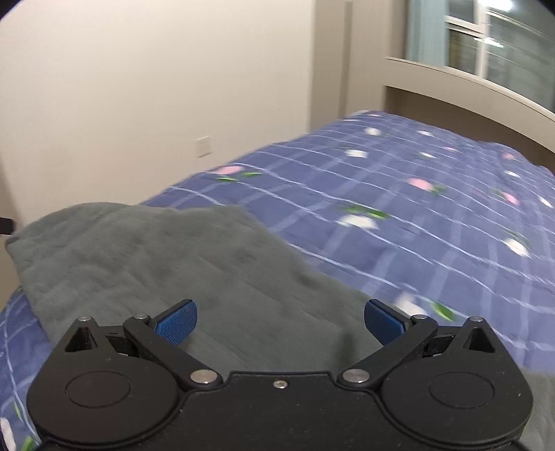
additional distance the spot at (165, 195) beyond the spot at (81, 324)	10.9 inches
farther object (the spot at (286, 267) | the spot at (183, 207))	the spot at (183, 207)
the pants at (167, 264) z-depth	8.3 inches
